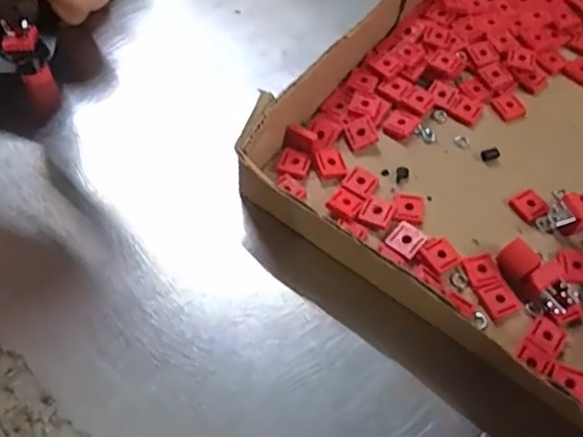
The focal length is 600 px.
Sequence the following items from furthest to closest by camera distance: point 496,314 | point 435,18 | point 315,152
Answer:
point 435,18, point 315,152, point 496,314

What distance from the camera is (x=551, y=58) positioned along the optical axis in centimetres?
31.0

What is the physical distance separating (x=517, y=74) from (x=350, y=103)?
0.087m

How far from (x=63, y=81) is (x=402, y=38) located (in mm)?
171

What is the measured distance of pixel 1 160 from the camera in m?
0.273

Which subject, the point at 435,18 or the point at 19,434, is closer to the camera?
the point at 19,434

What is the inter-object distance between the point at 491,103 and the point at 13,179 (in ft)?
0.743

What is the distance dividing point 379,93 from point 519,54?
0.248 ft

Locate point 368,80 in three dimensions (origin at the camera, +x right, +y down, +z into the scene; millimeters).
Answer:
(37, -67, 292)

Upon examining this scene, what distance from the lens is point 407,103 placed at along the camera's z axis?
288 mm

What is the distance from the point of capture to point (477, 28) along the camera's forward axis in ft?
1.027

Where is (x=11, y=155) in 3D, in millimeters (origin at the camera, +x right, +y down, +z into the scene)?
(-127, -29, 274)

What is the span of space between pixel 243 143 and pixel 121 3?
141mm

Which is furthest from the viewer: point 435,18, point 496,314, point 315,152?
point 435,18

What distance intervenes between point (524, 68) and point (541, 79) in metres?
0.011

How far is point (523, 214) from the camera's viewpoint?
0.262m

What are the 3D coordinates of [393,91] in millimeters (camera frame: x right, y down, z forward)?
(49, -61, 290)

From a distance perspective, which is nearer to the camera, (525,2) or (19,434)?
(19,434)

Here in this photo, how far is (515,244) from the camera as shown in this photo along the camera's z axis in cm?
24.1

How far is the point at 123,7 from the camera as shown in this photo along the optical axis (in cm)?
32.4

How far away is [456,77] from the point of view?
297mm

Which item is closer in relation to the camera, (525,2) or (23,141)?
(23,141)

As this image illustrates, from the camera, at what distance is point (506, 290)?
9.51 inches
